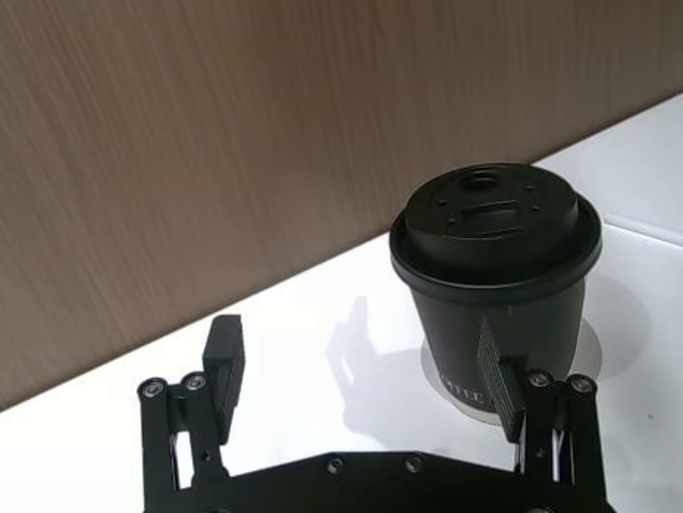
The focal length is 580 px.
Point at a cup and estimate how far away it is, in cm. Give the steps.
Position in the image: (494, 241)
Opposite edges: (419, 313), (599, 238)
Apparent span = √((599 − 419)² + (313 − 238)²) = 195 px
Actual span ≈ 7.5 cm
Depth = focal length × actual span / apparent span = 580 × 7.5 / 195 = 22.3 cm
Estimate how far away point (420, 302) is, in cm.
23.5
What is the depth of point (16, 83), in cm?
29.7
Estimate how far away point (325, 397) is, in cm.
29.4
